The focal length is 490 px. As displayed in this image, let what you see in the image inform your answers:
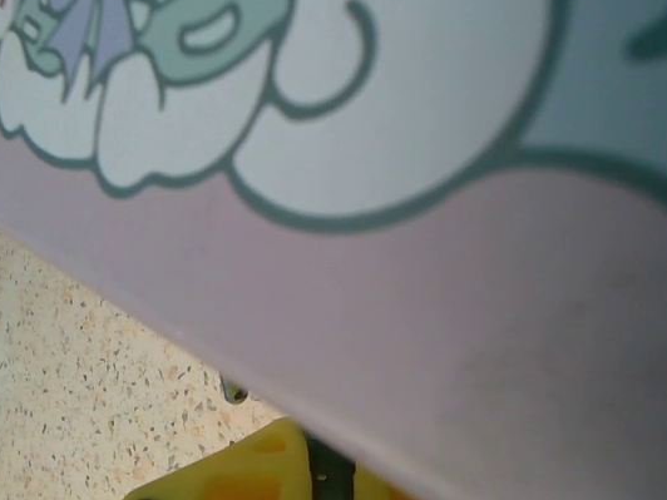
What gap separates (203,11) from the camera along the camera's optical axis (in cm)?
3.3

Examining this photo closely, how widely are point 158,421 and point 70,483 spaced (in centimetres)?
5.7

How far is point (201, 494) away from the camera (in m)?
0.07

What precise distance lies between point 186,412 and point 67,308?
0.08 metres

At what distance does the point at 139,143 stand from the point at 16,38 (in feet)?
0.09

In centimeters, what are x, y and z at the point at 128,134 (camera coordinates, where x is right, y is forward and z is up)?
(-1.6, 3.7, 0.9)

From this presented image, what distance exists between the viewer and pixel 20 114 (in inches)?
1.89

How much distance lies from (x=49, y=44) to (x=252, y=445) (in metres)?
0.06

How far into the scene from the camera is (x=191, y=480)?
0.223ft

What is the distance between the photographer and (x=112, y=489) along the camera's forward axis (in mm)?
156

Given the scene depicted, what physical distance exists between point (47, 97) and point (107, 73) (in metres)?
0.01

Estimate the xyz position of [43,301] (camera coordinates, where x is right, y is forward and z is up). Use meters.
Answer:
(-0.119, 0.197, -0.021)

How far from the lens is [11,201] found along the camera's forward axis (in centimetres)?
4.7

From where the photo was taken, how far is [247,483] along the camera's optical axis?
0.07 m

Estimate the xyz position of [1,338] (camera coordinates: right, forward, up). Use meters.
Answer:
(-0.149, 0.215, -0.040)

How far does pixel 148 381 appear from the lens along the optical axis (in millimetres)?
152

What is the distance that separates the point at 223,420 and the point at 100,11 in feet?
0.37

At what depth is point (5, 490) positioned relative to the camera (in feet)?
0.65
